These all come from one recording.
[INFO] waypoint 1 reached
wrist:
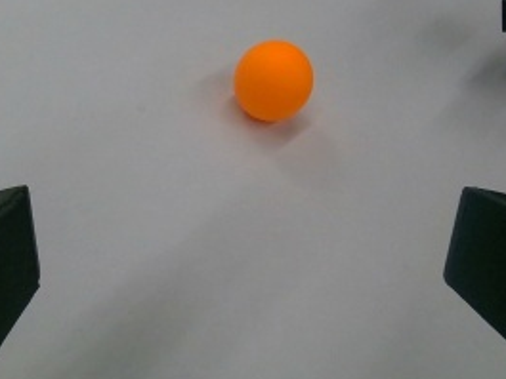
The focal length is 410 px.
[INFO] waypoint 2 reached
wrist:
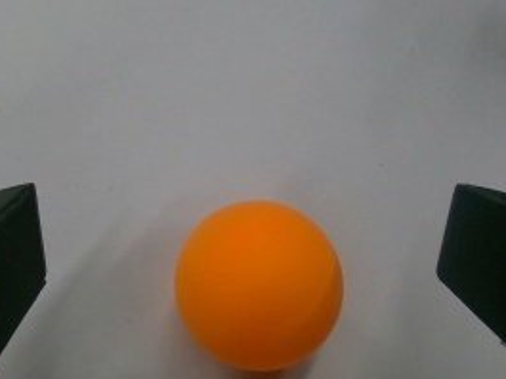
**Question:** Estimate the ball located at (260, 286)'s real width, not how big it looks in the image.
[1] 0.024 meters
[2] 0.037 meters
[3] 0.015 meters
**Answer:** [2]

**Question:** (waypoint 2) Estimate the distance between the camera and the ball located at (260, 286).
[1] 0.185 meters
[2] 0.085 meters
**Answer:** [2]

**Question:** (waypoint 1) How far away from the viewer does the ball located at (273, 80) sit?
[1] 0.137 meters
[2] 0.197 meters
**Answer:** [2]

